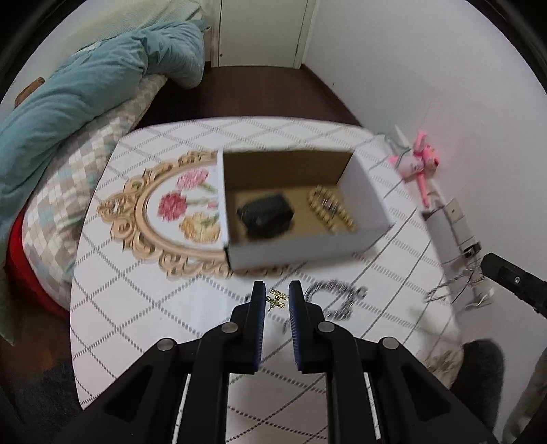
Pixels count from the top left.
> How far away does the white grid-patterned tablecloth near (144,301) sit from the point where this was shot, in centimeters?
19.6
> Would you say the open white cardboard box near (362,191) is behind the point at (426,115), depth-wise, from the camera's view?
Nope
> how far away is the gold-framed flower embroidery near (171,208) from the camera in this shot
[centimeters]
25.8
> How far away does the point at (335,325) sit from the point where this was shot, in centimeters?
8.1
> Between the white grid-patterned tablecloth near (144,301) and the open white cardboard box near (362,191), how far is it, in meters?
0.299
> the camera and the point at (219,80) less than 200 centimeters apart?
Yep
